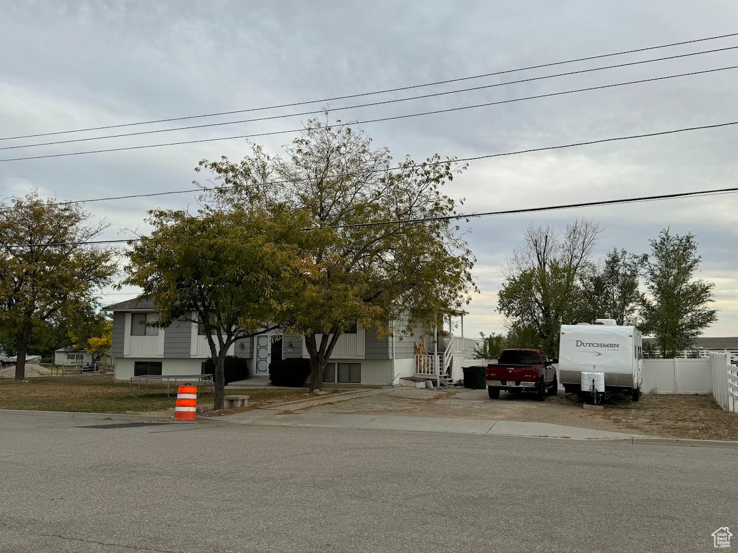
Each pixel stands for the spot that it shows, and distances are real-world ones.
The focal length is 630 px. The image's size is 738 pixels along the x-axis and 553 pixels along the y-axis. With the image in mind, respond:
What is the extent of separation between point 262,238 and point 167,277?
2.57m

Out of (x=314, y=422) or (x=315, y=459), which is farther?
(x=314, y=422)

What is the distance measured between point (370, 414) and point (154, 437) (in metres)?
6.46

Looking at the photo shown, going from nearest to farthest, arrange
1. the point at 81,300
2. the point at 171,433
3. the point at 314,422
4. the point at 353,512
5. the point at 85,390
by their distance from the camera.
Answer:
the point at 353,512, the point at 171,433, the point at 314,422, the point at 85,390, the point at 81,300

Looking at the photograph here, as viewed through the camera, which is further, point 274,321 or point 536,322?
point 536,322

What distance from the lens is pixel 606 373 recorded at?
1994 centimetres

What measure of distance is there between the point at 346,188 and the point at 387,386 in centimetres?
1036

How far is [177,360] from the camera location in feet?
107

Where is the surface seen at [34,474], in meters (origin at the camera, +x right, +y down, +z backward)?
(-4.30, 2.55, -8.09)

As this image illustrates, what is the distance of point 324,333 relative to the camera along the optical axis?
73.1 feet

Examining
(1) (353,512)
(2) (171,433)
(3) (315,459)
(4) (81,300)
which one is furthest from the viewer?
(4) (81,300)

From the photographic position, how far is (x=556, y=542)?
17.0 ft

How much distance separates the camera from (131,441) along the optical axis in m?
11.3

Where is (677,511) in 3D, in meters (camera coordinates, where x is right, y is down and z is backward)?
(3.04, 2.32, -6.19)

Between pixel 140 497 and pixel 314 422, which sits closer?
pixel 140 497

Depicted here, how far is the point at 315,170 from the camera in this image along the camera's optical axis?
2250cm

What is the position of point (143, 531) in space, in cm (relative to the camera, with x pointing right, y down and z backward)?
(-196, 222, -546)

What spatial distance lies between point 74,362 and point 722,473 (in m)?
81.1

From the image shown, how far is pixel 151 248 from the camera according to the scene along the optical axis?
16375 millimetres

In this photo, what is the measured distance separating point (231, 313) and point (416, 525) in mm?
11312

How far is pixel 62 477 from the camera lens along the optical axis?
25.8ft

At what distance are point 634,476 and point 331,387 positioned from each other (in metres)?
20.7

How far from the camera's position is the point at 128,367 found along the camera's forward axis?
34031mm
